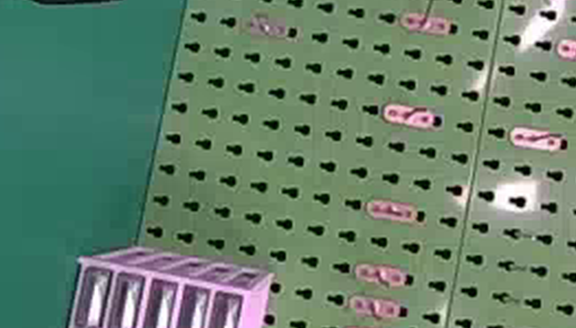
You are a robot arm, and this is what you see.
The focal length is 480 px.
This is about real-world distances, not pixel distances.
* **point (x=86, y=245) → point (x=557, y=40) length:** 74.1 centimeters
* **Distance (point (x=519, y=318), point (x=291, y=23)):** 58.1 centimeters
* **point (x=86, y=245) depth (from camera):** 63.9 centimeters
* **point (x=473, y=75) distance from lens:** 71.4 centimeters
